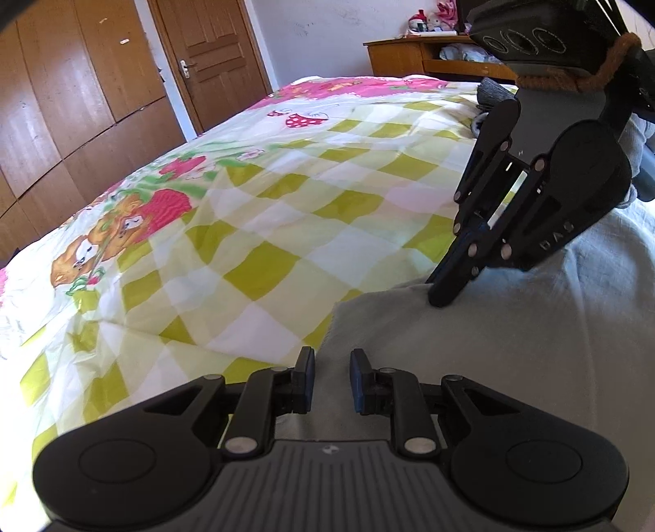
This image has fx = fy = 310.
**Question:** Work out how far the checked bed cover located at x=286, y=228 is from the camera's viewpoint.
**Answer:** It's about 29.7 cm away.

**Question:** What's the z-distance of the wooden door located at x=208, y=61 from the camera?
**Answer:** Depth: 207.4 cm.

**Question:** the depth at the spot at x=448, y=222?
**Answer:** That's 25.1 cm.

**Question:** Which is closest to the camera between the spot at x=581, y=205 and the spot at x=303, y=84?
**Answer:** I'd say the spot at x=581, y=205.

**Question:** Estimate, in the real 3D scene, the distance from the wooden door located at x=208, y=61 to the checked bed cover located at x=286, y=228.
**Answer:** It's about 284.8 cm.

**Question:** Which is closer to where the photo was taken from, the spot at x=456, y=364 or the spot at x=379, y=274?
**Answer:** Looks like the spot at x=456, y=364.

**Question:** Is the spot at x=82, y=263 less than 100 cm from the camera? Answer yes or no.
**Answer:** yes

